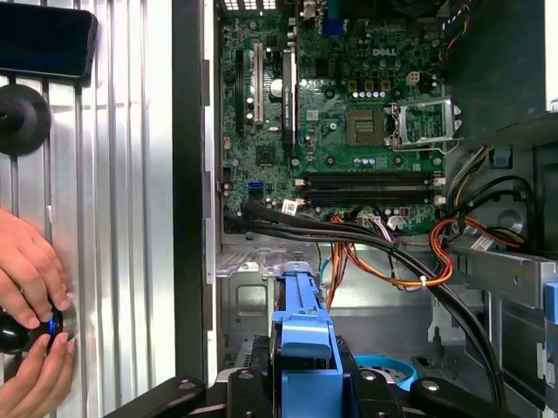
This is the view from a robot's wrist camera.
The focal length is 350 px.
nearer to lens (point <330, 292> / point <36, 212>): point <330, 292>
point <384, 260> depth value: 40 cm
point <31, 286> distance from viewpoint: 35 cm
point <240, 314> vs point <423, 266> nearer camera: point <423, 266>
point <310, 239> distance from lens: 31 cm
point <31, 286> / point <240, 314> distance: 22 cm
